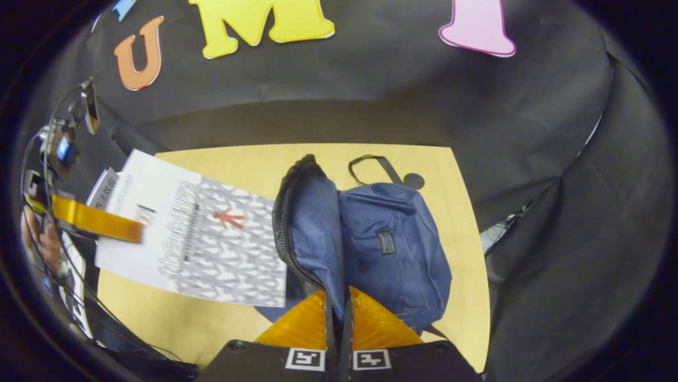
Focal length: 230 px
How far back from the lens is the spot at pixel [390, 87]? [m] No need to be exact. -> 0.50 meters
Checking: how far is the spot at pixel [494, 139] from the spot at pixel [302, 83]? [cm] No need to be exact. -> 58 centimeters
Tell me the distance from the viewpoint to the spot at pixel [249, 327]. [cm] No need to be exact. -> 37 centimeters
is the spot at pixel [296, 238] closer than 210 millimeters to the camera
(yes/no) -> Yes
